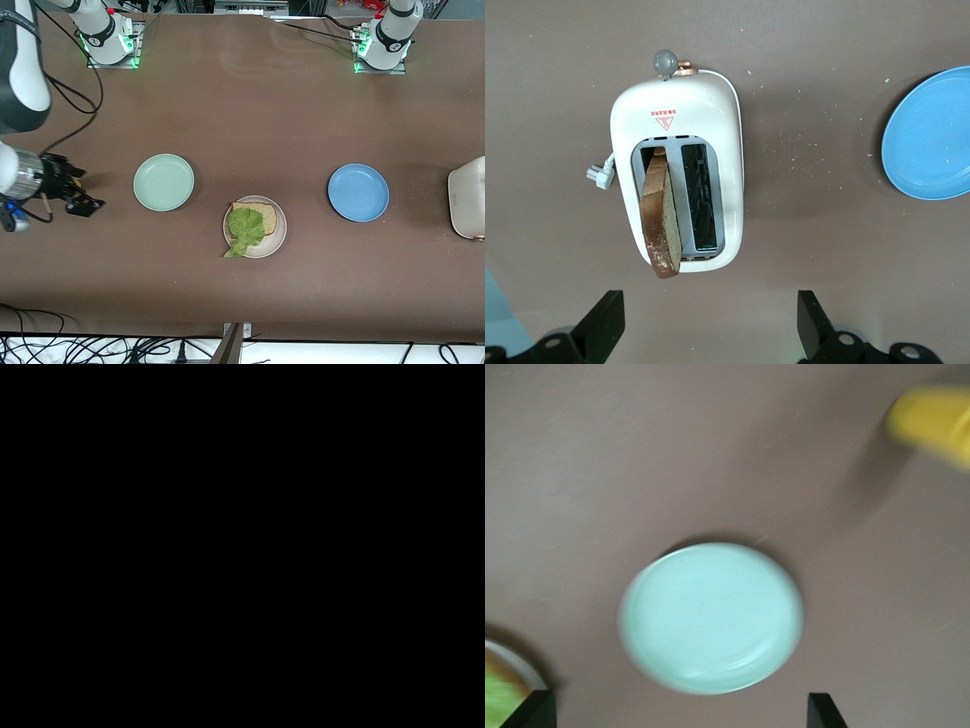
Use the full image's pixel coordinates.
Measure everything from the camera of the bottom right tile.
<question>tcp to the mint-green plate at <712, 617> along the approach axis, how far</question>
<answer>approximately 34.1 cm</answer>
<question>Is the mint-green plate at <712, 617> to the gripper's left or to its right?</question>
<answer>right</answer>
